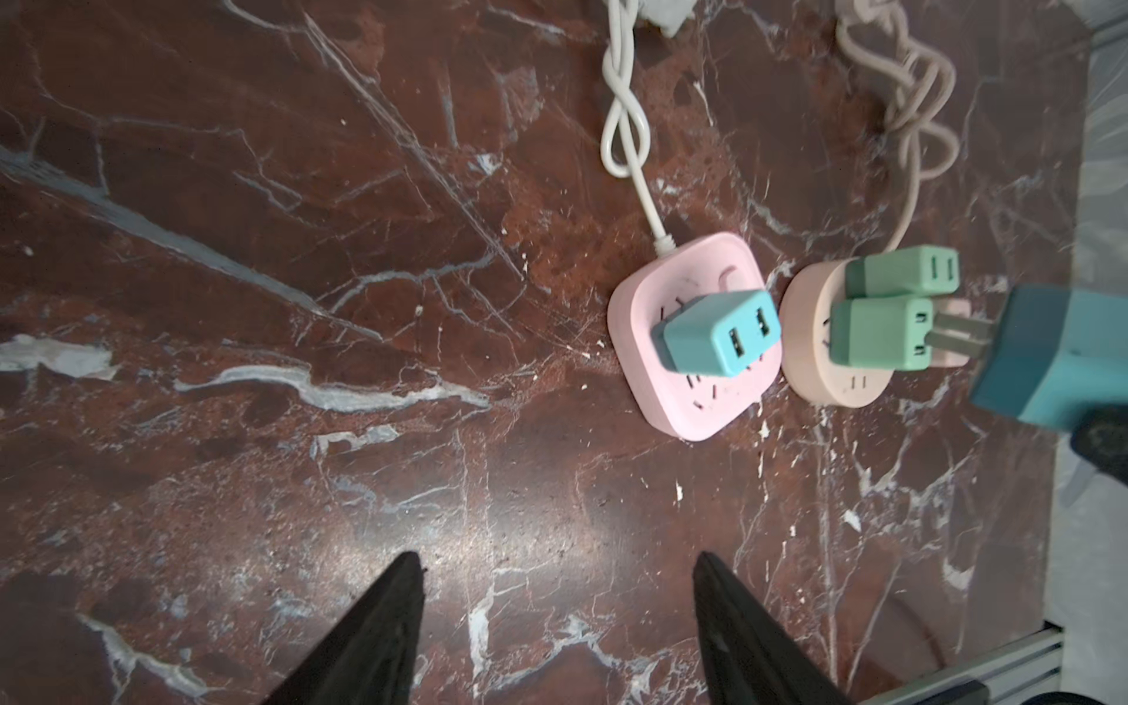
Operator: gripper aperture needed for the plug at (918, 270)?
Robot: 2.7 centimeters wide.
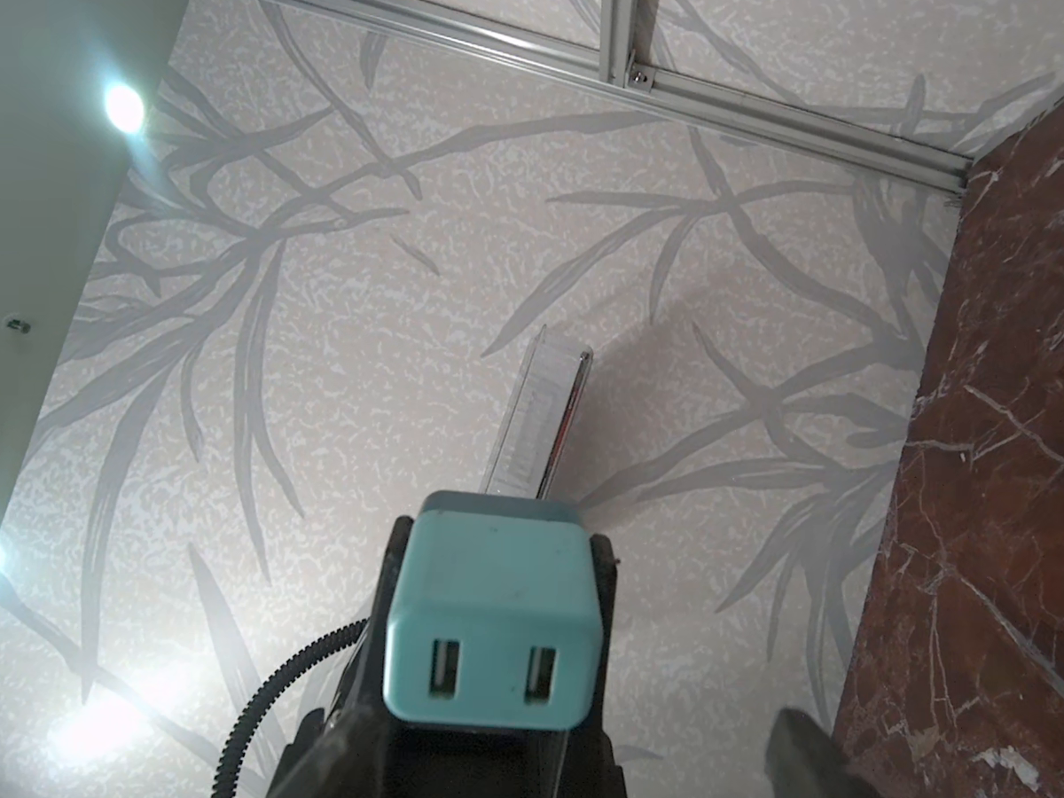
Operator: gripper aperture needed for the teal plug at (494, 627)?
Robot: 3.8 centimeters wide.
